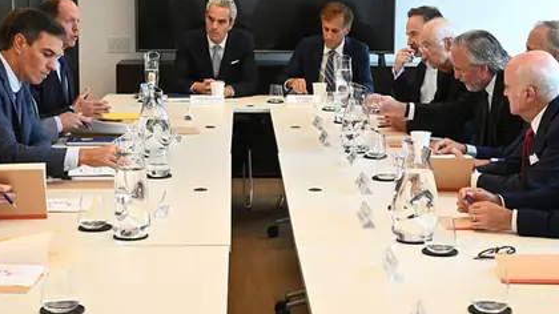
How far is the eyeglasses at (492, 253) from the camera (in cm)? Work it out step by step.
Endpoints: (474, 257), (515, 248)
Real span ≈ 12.6 cm
Span in pixels = √((515 − 474)² + (257 − 248)²) = 42 px
Focal length ≈ 1140 px
Distance from the camera = focal length × real span / span in pixels = 1140 × 12.6 / 42 = 342.0 cm
